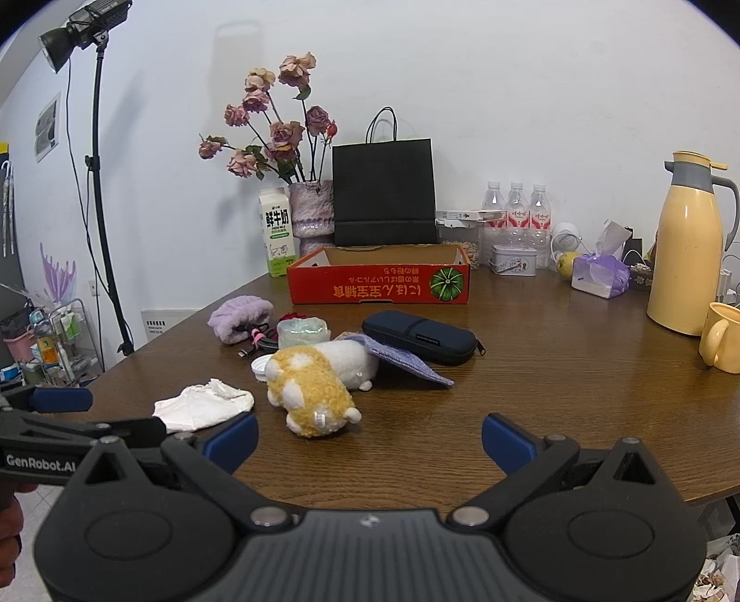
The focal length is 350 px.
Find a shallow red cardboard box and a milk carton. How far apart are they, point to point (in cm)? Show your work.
Shallow red cardboard box: pixel (391, 272), depth ≈ 58.9 cm
Milk carton: pixel (273, 199), depth ≈ 82.4 cm
Difference across the image ≈ 37.9 cm
Depth difference = 82.4 - 58.9 = 23.5 cm
Straight-line distance = sqrt(difference across the image^2 + depth difference^2) = sqrt(37.9^2 + 23.5^2) = 44.6 cm
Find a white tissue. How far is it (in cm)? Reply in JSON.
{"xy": [201, 406], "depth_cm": 32.1}
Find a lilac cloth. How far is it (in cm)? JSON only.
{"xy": [248, 310], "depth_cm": 48.8}
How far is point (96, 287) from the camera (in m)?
1.325
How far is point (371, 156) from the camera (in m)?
0.769
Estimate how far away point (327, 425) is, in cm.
27.3
